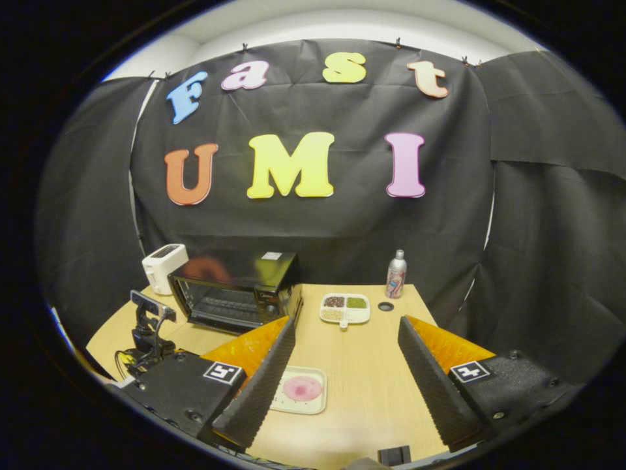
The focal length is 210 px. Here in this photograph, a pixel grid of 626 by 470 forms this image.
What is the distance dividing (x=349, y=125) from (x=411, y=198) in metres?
0.423

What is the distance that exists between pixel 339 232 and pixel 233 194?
479mm

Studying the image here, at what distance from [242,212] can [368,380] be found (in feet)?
2.616

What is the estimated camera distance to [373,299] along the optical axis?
655 millimetres

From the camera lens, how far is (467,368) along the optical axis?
5.4 centimetres

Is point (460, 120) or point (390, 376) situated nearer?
point (390, 376)

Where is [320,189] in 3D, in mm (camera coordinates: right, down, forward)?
(26, -202, 801)

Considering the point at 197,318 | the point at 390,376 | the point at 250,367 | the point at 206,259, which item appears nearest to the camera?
the point at 250,367

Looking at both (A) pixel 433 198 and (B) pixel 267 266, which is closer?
(B) pixel 267 266

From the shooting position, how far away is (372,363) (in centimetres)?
38.0

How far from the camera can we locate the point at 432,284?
825 mm

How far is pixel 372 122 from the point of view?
2.337ft

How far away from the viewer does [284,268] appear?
1.715 ft

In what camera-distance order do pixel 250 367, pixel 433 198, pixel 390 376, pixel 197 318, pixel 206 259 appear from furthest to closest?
1. pixel 433 198
2. pixel 206 259
3. pixel 197 318
4. pixel 390 376
5. pixel 250 367

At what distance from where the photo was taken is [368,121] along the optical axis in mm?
710

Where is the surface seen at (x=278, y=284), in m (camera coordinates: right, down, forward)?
(-0.079, 0.124, 0.446)

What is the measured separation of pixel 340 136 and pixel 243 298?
2.494 ft

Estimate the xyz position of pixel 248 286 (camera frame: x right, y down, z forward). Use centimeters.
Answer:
(-14.8, 12.7, 43.7)

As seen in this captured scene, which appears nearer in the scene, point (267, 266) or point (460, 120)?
point (267, 266)

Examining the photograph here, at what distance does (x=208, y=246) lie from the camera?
2.895ft

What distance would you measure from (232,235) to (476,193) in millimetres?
1105

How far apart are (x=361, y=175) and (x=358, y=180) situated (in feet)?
0.081

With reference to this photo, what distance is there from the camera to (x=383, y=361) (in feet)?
1.250
